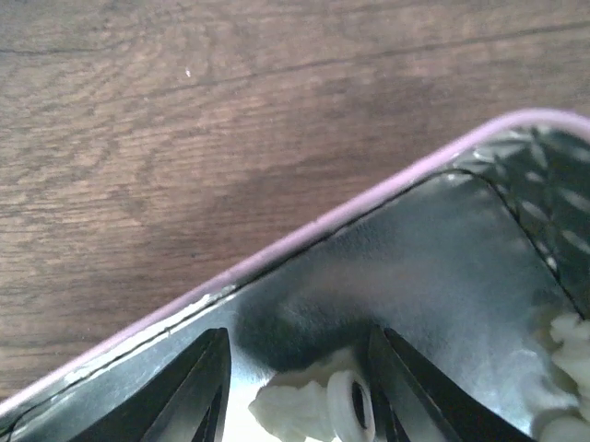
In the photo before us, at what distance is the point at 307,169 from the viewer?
10.9cm

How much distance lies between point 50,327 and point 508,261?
0.144 m

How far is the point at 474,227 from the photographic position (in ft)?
0.315

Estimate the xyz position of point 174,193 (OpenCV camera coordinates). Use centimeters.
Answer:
(-3.8, -0.9, 11.6)

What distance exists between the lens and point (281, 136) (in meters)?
0.111

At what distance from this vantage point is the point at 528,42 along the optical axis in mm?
100

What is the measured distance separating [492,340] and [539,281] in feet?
0.064

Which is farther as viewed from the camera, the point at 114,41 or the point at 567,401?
the point at 114,41

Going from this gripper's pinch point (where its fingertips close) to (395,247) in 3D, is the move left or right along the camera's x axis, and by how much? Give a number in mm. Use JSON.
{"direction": "right", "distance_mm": 27}

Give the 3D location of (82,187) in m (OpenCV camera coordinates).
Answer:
(-0.072, -0.011, 0.122)

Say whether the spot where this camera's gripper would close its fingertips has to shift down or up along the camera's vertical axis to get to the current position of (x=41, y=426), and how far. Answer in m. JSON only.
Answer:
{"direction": "down", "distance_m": 0.032}

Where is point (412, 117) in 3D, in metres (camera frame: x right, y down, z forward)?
(0.035, -0.030, 0.105)

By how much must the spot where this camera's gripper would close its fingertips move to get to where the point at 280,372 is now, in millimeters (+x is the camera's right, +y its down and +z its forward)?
(-5, 9, 8)

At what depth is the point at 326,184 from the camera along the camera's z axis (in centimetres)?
10.8

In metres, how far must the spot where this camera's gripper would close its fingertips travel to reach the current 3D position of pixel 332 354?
0.011

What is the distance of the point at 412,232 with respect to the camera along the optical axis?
3.89 inches

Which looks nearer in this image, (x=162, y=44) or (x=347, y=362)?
(x=347, y=362)

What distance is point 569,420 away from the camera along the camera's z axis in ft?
0.288

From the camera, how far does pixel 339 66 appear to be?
4.31 inches

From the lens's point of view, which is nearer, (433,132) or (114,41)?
(433,132)

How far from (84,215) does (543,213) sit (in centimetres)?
13.4

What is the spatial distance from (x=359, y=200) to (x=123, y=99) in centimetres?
8.7

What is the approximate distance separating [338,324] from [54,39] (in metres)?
0.140

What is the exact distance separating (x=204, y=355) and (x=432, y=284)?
6.2 centimetres

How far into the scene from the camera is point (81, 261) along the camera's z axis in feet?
0.395
